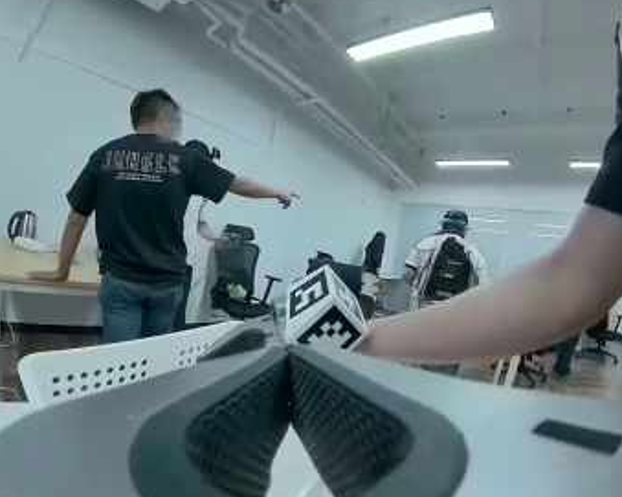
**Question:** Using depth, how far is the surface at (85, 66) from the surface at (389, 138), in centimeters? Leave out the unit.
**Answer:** 506

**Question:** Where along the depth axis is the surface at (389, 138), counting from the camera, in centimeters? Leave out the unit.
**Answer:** 517

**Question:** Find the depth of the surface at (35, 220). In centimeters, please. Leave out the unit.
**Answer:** 136

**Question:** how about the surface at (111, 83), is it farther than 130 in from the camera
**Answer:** no

